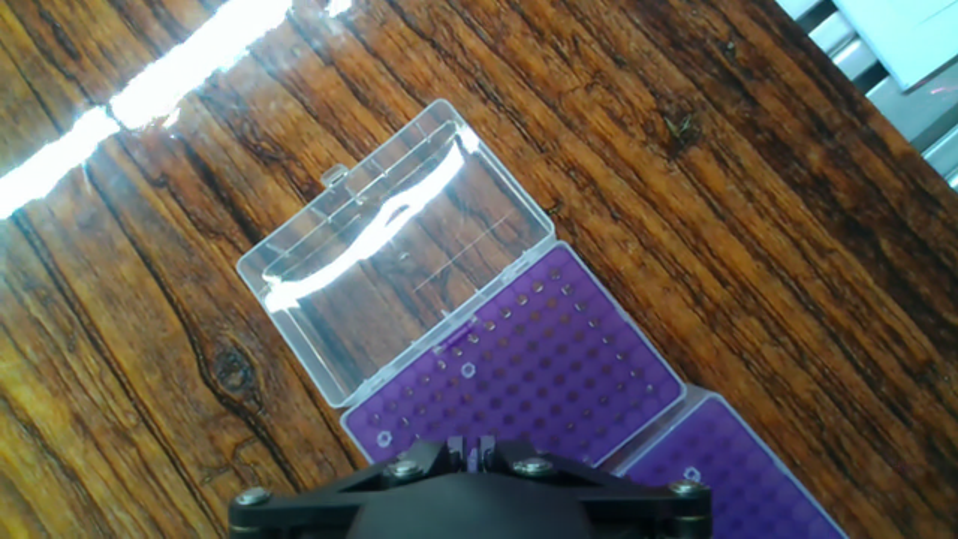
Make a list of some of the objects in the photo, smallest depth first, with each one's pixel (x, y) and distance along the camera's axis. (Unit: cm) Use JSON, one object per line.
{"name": "purple plastic storage box", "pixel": [702, 439], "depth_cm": 27.4}
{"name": "purple plastic storage box", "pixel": [550, 360], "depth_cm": 28.1}

